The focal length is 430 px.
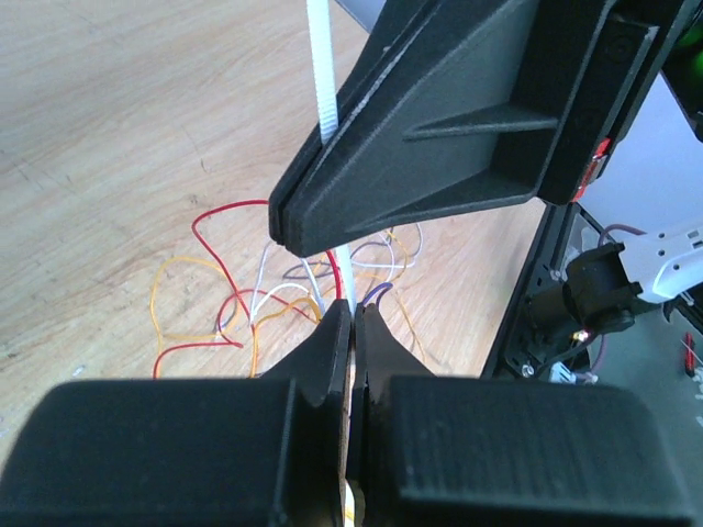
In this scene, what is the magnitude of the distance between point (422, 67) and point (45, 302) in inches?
13.23

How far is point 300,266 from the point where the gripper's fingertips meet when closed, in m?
0.29

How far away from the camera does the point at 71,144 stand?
0.38 meters

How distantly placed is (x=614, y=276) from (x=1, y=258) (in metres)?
0.55

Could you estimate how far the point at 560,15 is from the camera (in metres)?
0.11

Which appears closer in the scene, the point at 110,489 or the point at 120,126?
the point at 110,489

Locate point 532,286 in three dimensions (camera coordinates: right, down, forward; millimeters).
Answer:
(247, 29, 587)

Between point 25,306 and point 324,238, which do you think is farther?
point 25,306

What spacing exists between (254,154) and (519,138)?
38.7 centimetres

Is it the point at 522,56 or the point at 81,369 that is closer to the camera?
the point at 522,56

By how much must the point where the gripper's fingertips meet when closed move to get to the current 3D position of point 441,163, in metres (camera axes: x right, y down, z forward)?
(0.031, -0.046, -0.032)

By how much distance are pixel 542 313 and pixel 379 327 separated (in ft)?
1.59

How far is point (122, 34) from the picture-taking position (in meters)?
0.45

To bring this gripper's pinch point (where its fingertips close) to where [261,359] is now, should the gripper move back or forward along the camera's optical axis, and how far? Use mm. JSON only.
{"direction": "forward", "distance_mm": 226}

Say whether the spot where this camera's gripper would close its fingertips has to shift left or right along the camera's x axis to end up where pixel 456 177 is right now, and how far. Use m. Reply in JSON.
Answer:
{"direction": "right", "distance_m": 0.037}

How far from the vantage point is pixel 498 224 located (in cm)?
63.0

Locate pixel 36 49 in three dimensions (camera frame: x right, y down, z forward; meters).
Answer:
(-0.295, -0.201, 0.398)

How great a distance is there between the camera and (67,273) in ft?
1.08

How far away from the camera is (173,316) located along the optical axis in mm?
355

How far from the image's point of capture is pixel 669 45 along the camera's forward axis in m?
0.11

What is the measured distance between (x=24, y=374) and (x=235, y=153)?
276 mm

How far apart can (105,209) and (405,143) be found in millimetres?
346

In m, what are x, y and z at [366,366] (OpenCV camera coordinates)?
(0.003, 0.020, 0.087)

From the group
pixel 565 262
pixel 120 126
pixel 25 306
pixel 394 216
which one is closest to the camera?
pixel 394 216

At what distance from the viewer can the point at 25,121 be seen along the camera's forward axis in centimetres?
36.5

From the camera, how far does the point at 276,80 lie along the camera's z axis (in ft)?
1.76

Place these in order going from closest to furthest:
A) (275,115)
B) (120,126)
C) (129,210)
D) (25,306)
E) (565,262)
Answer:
(25,306) < (129,210) < (120,126) < (275,115) < (565,262)
